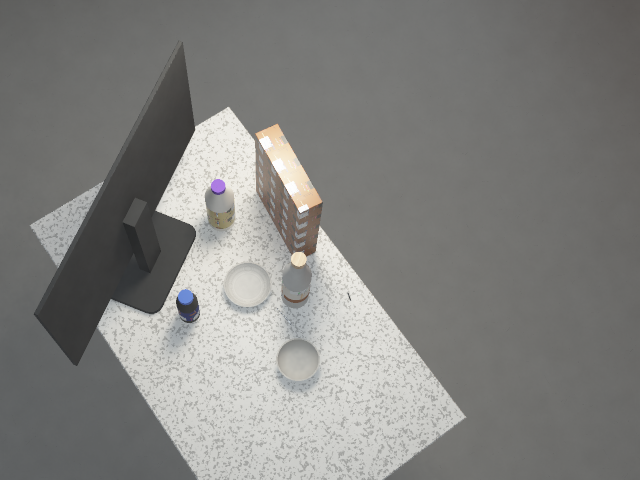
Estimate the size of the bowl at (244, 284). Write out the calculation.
Physical size ~ 10.1 cm
Edge pixels: (224, 284), (271, 284)
Size in the image = 271 - 224 = 47 px
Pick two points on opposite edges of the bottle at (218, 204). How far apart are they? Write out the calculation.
Physical size ~ 5.8 cm
Edge pixels: (206, 205), (234, 204)
Size in the image = sqrt((234 - 206)**2 + (205 - 204)**2) = 28 px
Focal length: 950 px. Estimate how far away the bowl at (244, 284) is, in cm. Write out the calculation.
Distance = focal length * physical size / size in the image = 950 * 10.1 / 47 = 204.1 cm
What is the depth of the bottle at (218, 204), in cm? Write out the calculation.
Distance = focal length * physical size / size in the image = 950 * 5.8 / 28 = 196.8 cm
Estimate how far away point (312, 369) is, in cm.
199.0
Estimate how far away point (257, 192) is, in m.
2.132
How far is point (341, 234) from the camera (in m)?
2.877
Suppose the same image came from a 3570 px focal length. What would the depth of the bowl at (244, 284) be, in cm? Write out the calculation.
Distance = focal length * physical size / size in the image = 3570 * 10.1 / 47 = 767.2 cm
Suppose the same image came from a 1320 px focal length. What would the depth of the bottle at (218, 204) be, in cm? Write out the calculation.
Distance = focal length * physical size / size in the image = 1320 * 5.8 / 28 = 273.4 cm
